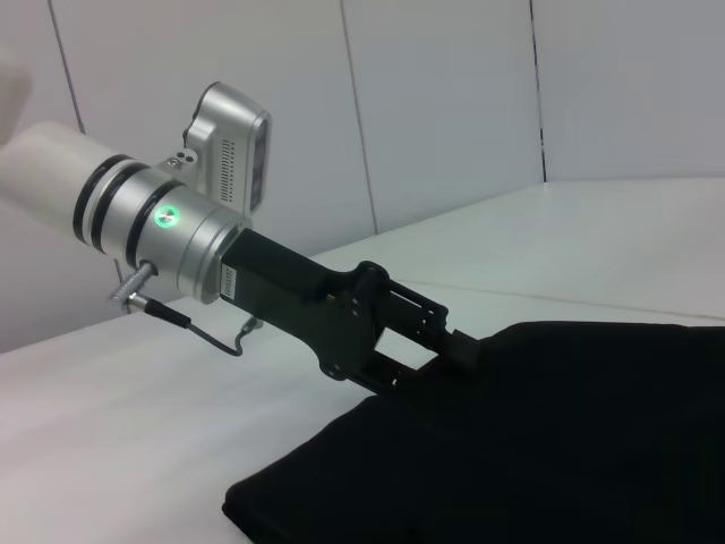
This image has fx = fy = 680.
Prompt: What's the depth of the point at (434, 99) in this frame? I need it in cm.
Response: approx. 112.7 cm

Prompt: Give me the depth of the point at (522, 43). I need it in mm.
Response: approx. 1227 mm

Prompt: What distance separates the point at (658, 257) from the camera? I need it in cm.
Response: approx. 69.9 cm

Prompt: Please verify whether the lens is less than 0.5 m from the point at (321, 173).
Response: no

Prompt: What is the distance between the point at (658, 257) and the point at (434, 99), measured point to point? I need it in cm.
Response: approx. 54.0 cm

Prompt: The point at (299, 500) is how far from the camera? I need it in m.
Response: approx. 0.349 m

